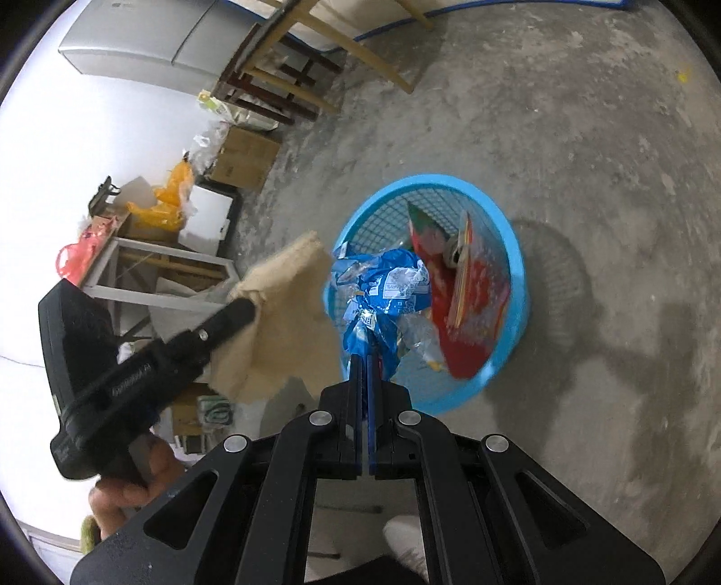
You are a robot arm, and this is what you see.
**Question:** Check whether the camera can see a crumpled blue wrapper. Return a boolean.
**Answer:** True

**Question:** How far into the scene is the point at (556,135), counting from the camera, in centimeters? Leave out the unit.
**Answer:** 34.8

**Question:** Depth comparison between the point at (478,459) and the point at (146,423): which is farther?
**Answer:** point at (146,423)

